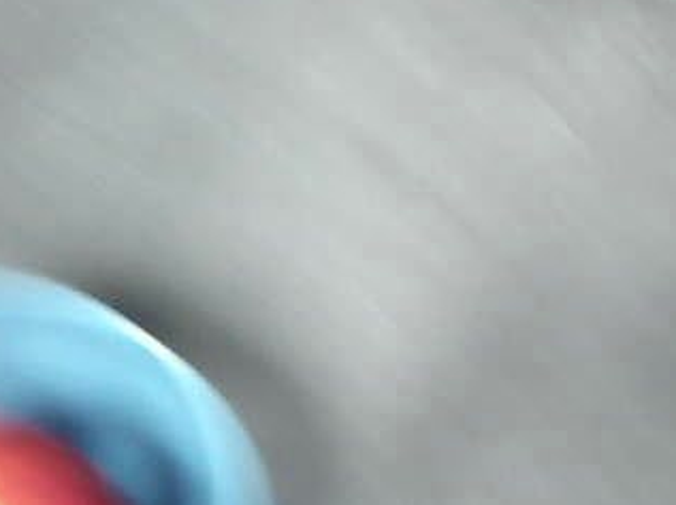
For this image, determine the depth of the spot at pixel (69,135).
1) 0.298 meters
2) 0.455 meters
1) 0.298 meters
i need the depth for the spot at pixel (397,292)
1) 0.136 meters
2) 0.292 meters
2) 0.292 meters
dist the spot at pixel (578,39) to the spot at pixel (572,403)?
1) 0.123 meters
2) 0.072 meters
1) 0.123 meters
